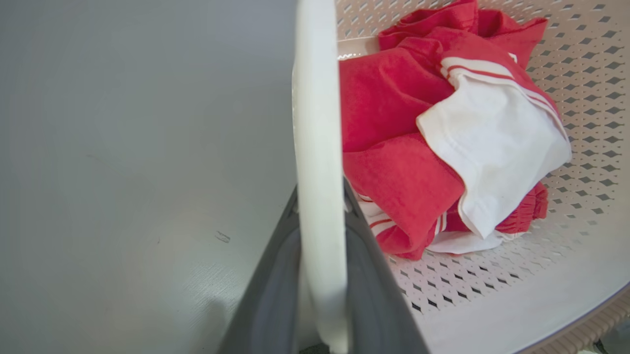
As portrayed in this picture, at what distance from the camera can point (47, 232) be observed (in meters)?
0.28

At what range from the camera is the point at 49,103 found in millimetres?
280

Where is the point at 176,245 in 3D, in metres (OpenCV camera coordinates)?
(-0.172, 0.096, 0.298)

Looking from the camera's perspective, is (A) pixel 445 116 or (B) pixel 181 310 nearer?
(A) pixel 445 116

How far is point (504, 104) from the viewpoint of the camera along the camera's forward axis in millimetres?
146

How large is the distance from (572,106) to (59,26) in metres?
0.56

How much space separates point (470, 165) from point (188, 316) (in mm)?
344

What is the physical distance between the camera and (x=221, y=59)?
1.133 ft

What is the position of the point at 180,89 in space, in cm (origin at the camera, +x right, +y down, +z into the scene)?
(-18.7, -11.3, 33.4)

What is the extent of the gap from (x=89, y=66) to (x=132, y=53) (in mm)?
54

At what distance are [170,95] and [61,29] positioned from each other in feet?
0.48

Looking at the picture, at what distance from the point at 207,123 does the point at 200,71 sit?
75 millimetres

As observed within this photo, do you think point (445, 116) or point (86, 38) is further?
point (86, 38)

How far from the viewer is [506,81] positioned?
14.5 cm

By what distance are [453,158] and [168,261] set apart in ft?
1.08

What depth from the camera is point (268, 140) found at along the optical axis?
35.4cm

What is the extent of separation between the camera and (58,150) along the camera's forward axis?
286mm

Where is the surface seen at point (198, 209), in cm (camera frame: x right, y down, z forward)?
(-14.9, 5.2, 30.9)

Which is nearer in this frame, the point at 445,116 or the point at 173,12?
the point at 445,116

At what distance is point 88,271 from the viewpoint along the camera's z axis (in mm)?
299

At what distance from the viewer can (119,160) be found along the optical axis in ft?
1.02
